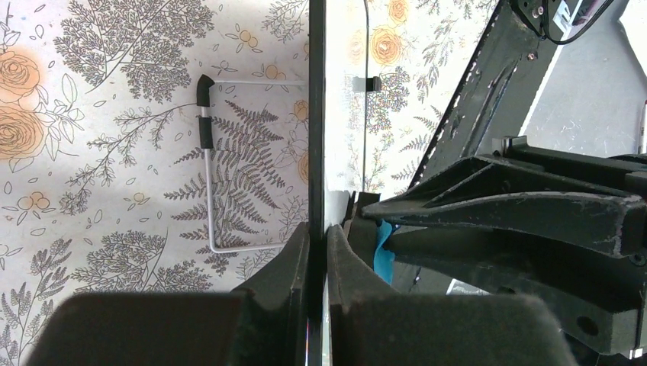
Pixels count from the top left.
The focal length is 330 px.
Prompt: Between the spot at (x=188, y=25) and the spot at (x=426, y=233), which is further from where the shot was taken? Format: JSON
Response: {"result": "spot at (x=188, y=25)"}

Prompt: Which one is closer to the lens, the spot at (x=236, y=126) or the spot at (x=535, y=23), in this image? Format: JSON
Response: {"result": "spot at (x=236, y=126)"}

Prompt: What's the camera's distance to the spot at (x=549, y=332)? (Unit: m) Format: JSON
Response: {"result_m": 0.032}

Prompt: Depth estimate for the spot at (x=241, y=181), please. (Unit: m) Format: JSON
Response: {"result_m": 0.296}

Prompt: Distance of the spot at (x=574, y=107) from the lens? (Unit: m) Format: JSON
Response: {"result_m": 0.487}

